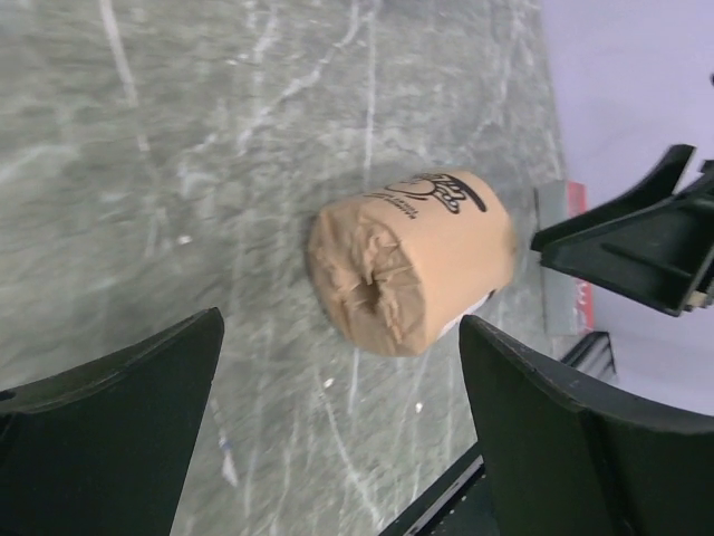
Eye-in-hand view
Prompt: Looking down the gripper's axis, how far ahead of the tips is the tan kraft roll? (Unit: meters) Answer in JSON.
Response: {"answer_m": 0.079}

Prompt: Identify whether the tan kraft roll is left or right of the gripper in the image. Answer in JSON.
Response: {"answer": "right"}

